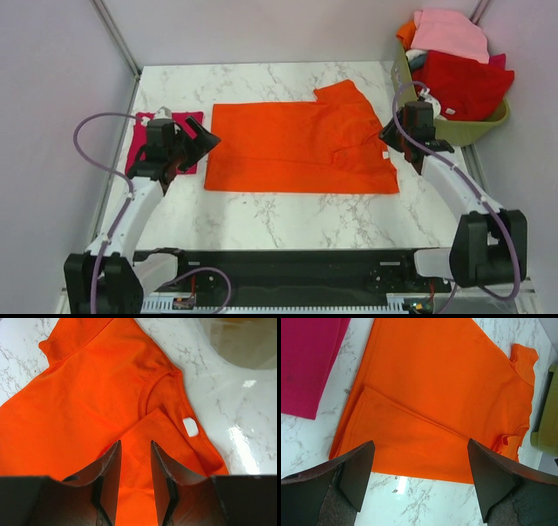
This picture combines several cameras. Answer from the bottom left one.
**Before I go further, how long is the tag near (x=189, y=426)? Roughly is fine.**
about 3 centimetres

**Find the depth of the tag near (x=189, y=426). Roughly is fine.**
about 24 centimetres

